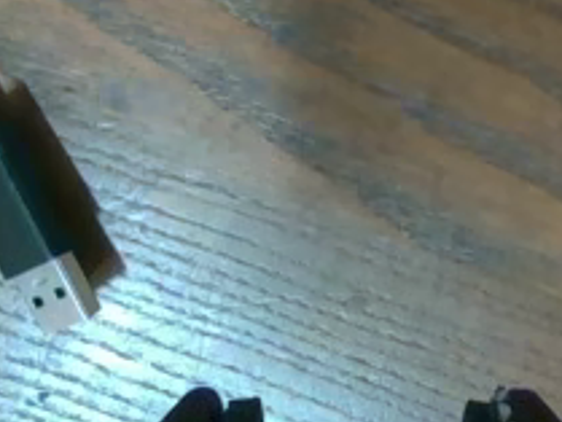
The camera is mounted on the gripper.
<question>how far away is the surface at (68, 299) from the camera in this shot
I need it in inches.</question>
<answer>6.5 inches</answer>
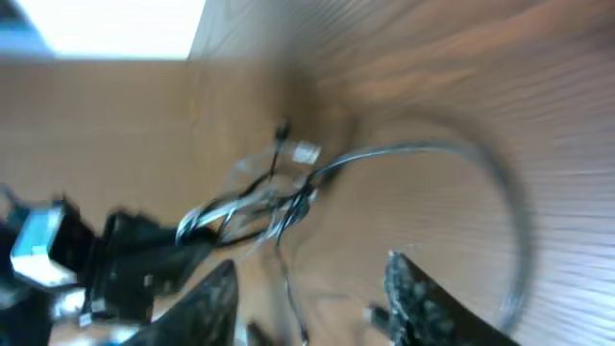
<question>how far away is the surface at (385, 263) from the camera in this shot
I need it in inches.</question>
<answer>10.2 inches</answer>
